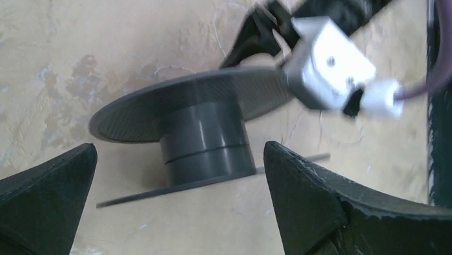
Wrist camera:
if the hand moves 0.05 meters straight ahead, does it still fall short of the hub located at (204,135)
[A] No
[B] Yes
A
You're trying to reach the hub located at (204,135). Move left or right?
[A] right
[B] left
A
